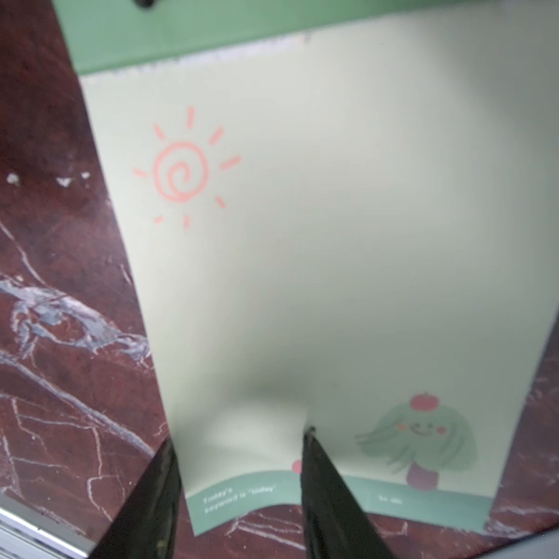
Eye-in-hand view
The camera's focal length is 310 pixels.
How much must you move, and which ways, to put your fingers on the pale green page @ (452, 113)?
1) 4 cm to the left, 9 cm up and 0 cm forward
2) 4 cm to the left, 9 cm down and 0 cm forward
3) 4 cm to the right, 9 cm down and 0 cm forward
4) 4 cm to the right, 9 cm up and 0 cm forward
4
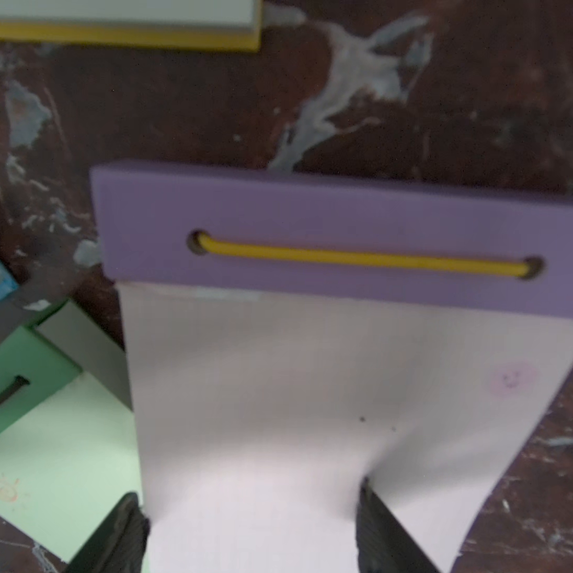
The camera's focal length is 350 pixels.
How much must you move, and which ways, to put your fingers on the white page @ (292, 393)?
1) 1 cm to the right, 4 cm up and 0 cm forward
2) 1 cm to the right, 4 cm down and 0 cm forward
1
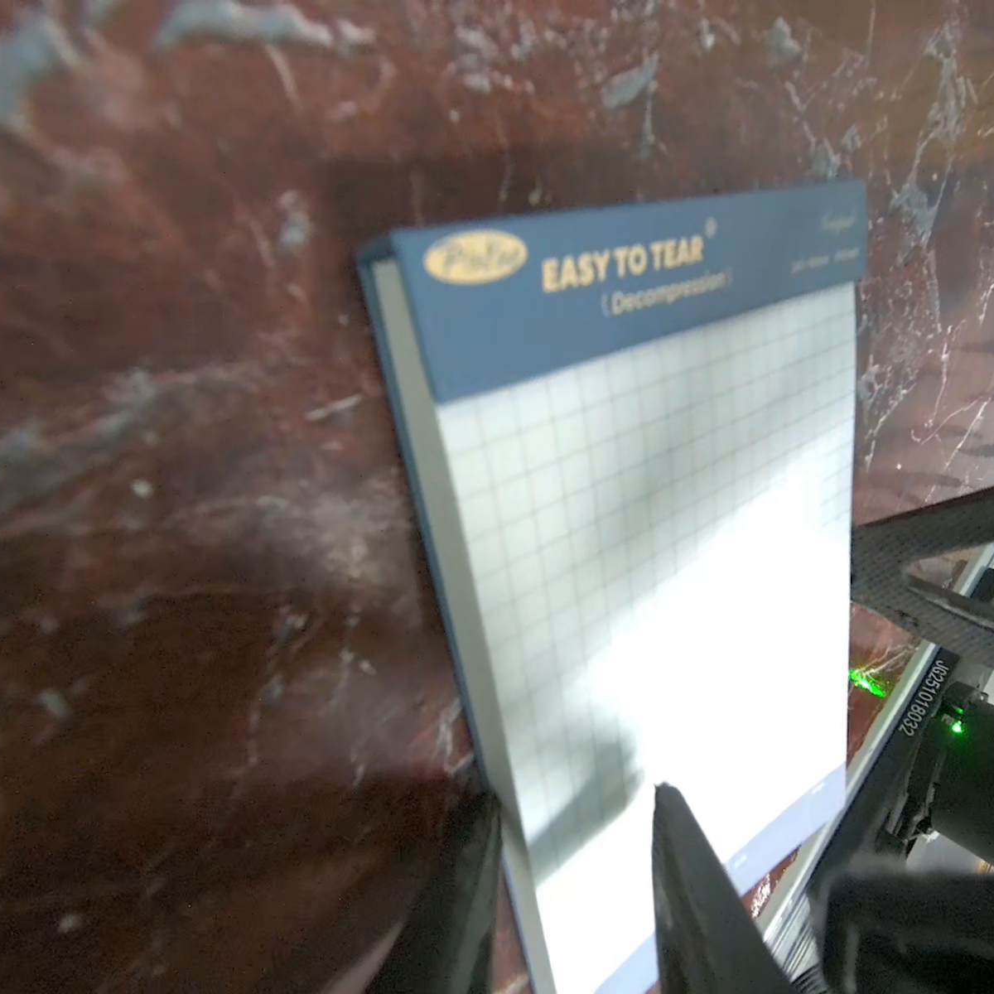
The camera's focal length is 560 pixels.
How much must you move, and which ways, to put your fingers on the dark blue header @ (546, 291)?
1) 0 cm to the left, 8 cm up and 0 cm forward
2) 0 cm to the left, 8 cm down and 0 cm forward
1
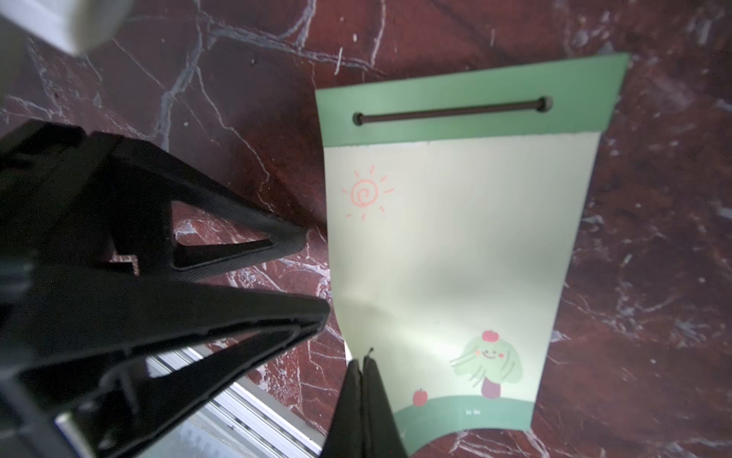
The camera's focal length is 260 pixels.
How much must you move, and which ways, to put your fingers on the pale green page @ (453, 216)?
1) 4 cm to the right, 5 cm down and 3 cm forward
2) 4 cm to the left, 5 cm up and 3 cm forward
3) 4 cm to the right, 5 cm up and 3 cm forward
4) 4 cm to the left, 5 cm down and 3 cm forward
3
